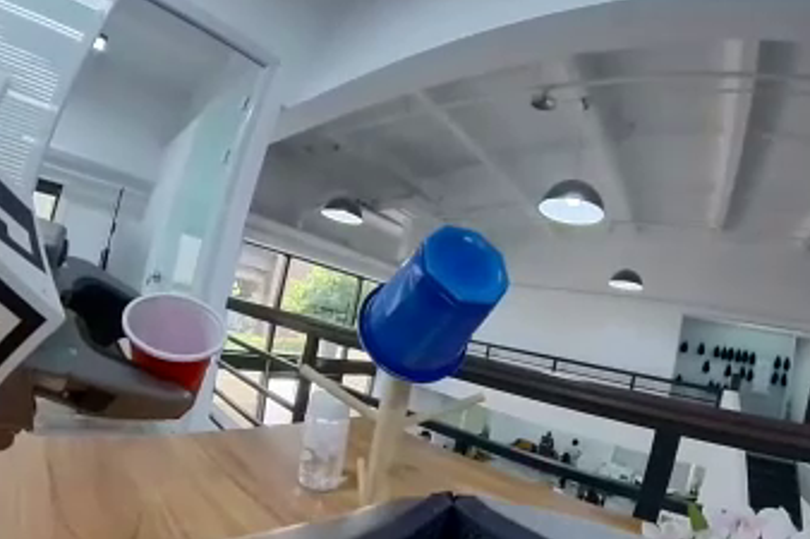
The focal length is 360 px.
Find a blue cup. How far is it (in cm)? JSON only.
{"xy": [434, 305], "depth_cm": 16.5}
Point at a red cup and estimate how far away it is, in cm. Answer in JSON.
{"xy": [173, 341], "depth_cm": 23.5}
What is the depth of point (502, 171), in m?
4.70
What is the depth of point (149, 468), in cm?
41.0
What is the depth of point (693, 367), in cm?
612.7
